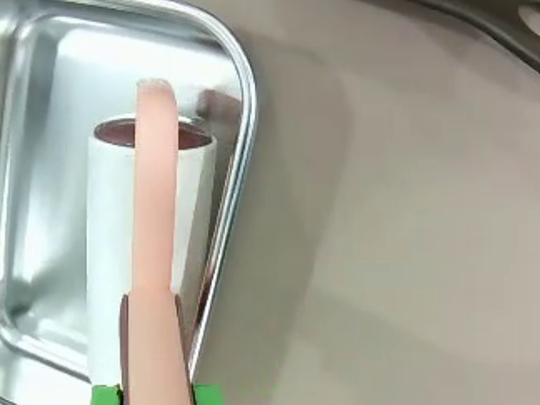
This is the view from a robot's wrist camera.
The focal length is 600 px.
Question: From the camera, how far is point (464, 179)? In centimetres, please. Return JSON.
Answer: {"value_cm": 22}

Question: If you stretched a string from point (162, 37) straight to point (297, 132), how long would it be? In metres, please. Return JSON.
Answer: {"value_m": 0.06}

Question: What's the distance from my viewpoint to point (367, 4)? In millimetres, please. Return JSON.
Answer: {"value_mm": 213}

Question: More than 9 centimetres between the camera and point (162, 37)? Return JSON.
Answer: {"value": true}

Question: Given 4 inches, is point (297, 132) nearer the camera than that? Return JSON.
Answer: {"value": false}

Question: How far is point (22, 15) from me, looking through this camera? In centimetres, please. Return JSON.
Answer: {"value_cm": 22}

